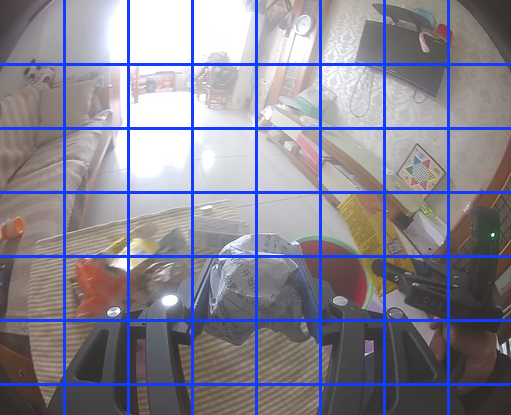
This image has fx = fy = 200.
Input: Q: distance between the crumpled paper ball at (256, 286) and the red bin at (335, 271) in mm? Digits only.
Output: 503
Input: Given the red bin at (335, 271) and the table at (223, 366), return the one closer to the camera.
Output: table
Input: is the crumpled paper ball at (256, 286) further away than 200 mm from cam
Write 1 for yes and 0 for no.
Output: 0
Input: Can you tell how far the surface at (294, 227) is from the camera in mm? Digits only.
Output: 1122
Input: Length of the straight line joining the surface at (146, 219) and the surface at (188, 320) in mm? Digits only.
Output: 388
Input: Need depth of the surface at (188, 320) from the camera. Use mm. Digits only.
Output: 66
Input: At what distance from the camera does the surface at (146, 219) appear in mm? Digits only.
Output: 387
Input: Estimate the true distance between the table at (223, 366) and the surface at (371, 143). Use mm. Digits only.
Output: 1668
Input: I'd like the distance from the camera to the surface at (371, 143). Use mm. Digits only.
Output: 1310
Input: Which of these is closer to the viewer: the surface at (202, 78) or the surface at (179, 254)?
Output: surface at (179, 254)
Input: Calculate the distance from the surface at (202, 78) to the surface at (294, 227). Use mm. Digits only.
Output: 3050
